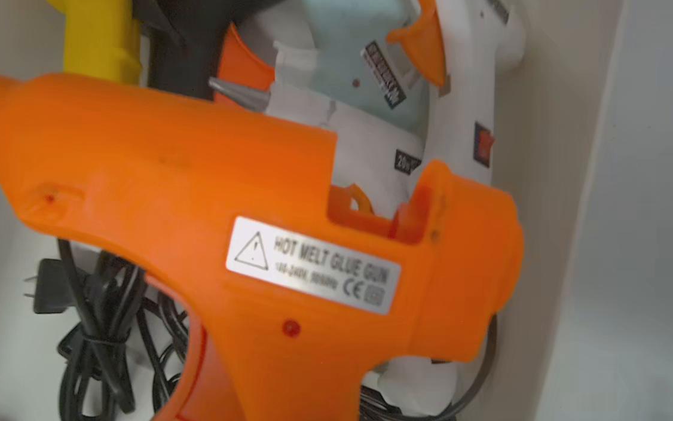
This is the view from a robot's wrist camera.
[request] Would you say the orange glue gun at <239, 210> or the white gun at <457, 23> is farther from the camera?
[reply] The white gun
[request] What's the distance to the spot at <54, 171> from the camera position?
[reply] 6.4 cm
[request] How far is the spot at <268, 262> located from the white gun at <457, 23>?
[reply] 13.9 cm
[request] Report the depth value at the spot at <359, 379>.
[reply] 7.4 cm
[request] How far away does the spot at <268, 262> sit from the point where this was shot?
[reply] 6.8 cm
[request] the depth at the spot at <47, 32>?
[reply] 18.4 cm
